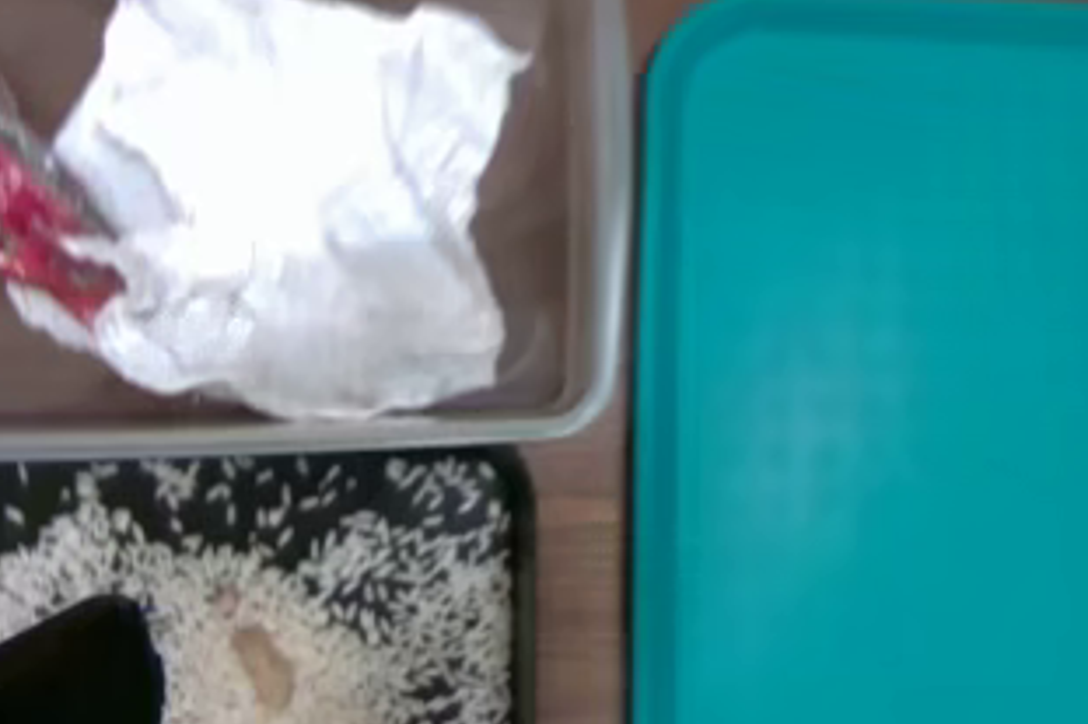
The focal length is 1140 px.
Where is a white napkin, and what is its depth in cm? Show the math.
Pixel: (278, 131)
Edge pixels: (53, 146), (467, 235)
Apparent span = sqrt((467 - 53)^2 + (235 - 146)^2) = 423 px
Physical span: about 15.0 cm
Distance from the camera = focal length * physical span / apparent span = 1140 * 15.0 / 423 = 40.4 cm
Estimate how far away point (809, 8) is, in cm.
45.4
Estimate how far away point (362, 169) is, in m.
0.415
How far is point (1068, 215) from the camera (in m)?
0.463
